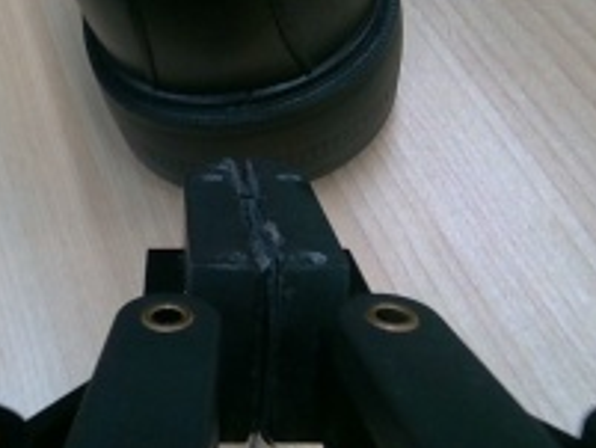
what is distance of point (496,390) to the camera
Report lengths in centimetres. ~6.5 centimetres.
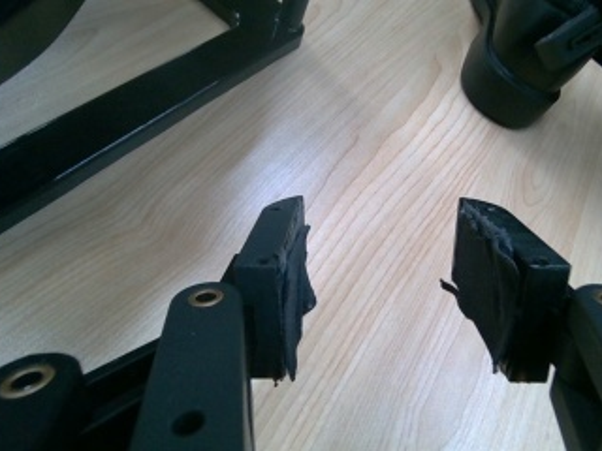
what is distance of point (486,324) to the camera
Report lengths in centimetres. ~8.6 centimetres.
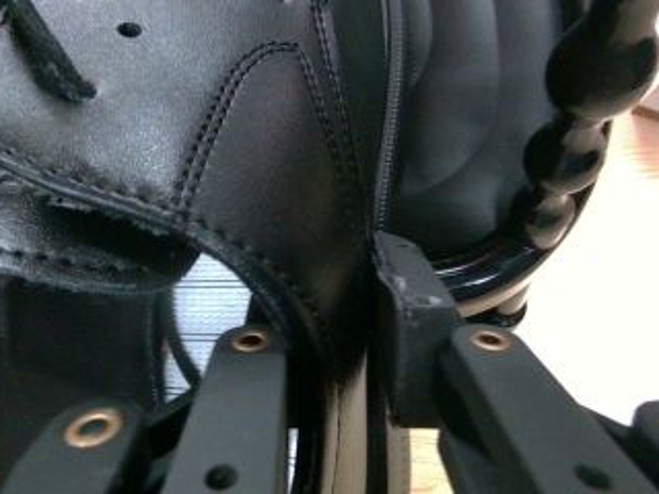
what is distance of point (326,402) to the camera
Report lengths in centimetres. ~7.5 centimetres.
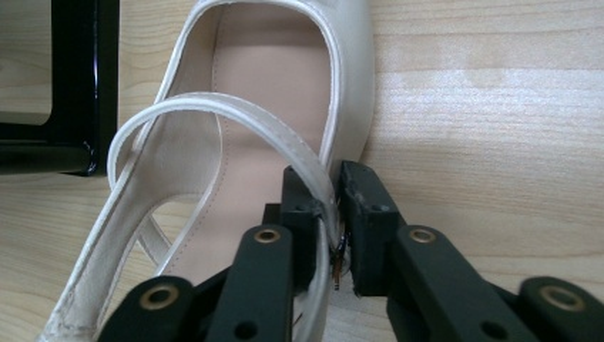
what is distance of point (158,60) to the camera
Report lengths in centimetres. ~16.8 centimetres.
